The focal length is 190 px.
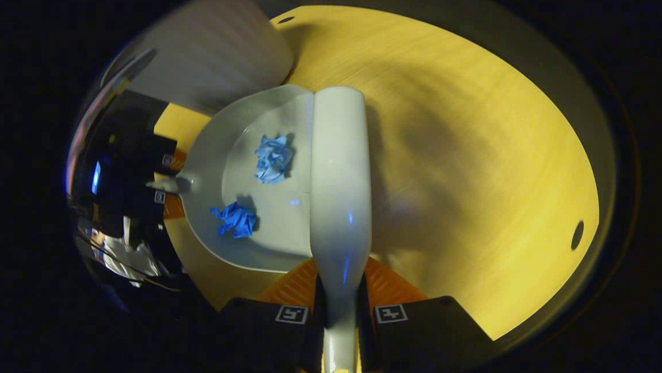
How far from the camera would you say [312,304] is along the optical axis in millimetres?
78

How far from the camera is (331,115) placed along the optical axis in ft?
0.356

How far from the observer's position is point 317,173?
0.106 m

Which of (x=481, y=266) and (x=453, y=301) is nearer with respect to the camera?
(x=453, y=301)

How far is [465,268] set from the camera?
0.498ft

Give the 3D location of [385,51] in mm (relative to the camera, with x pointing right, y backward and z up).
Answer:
(77, -187, 221)

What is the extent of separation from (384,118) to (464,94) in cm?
12.4

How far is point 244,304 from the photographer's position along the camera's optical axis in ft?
0.207

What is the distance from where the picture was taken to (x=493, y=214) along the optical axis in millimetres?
147

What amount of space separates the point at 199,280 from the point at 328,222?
1.346 feet

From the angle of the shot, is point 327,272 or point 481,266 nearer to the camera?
point 327,272

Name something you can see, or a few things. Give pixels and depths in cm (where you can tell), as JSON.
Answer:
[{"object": "dark blue ball", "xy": [234, 220]}, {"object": "dustpan", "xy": [278, 223], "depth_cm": 21.9}, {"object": "light blue ball", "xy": [273, 157]}]

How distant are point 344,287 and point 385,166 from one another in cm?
13.7

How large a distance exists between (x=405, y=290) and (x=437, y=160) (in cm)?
14.8

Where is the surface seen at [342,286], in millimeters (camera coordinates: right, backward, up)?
(6, -93, -66)

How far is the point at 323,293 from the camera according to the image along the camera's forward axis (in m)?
0.093

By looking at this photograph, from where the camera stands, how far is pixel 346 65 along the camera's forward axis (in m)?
0.199

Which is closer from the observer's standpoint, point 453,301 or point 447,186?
point 453,301
